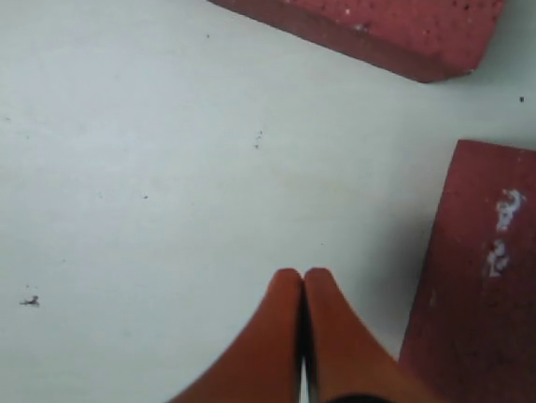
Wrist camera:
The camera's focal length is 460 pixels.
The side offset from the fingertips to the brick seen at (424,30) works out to 32 mm right.
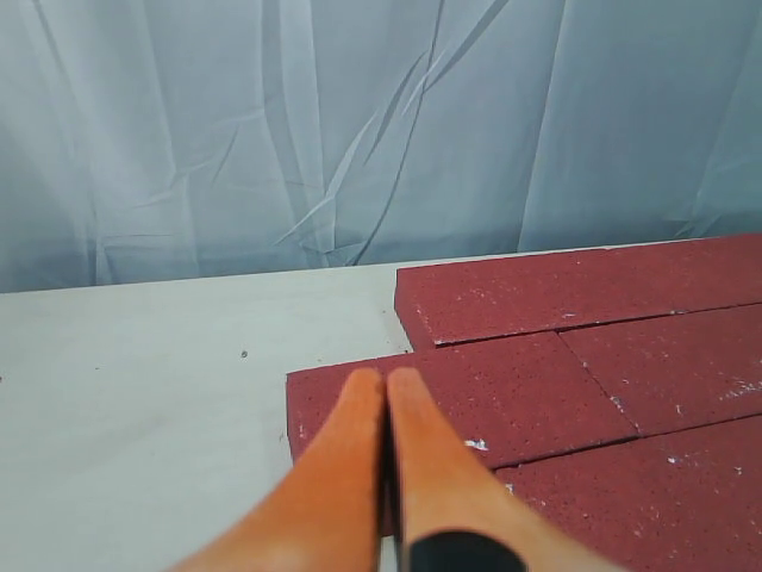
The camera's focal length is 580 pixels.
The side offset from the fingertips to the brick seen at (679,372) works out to 239 mm right.
